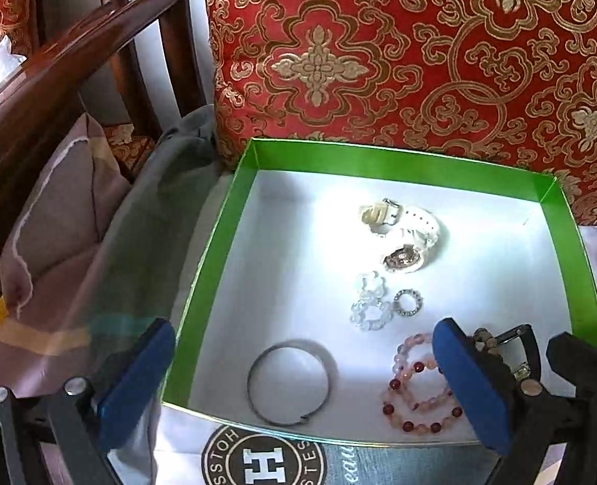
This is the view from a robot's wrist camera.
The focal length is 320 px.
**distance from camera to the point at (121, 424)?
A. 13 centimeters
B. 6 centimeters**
B. 6 centimeters

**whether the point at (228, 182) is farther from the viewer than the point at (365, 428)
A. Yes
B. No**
A. Yes

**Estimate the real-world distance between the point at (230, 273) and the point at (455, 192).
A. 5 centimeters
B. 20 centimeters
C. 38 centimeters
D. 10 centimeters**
B. 20 centimeters

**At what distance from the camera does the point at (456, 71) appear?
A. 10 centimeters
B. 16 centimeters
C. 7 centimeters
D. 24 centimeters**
B. 16 centimeters

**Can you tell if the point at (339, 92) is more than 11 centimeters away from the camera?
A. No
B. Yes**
B. Yes

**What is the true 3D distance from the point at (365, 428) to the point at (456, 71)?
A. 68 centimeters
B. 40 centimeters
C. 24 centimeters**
C. 24 centimeters

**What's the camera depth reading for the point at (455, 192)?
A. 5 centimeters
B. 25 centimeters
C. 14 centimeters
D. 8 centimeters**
B. 25 centimeters

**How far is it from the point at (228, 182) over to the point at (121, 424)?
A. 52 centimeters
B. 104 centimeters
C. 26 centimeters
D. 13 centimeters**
C. 26 centimeters

